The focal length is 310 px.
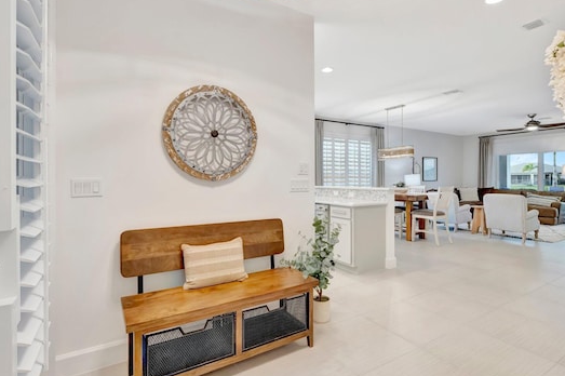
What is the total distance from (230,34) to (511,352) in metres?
3.09

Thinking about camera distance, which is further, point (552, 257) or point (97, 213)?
point (552, 257)

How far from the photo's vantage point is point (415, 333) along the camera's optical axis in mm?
2361

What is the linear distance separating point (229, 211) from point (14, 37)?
1614mm

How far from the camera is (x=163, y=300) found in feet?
6.22

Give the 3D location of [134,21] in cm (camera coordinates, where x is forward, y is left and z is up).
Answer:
(210, 99, 113)

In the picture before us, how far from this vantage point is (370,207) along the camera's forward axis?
13.0ft

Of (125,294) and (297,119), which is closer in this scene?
(125,294)

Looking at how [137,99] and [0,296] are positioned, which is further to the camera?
[137,99]

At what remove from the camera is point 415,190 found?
762 cm

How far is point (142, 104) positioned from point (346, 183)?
20.6 feet

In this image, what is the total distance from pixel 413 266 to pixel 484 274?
83cm

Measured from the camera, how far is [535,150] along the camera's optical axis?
911 centimetres

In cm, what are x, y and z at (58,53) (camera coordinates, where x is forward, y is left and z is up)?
(190, 135, 81)

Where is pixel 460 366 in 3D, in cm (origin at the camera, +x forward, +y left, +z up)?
(193, -114, -114)

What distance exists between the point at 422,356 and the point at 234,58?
2567 mm

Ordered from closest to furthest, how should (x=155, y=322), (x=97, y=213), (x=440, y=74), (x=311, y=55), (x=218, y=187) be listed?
(x=155, y=322) < (x=97, y=213) < (x=218, y=187) < (x=311, y=55) < (x=440, y=74)

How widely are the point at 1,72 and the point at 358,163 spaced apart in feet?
24.9

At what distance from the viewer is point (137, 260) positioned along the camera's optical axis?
2020mm

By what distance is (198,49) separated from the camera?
2313mm

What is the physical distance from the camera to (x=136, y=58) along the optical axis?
2.11 m

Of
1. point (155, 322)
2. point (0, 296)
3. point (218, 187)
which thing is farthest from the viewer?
point (218, 187)

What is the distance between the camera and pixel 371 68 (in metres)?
4.28
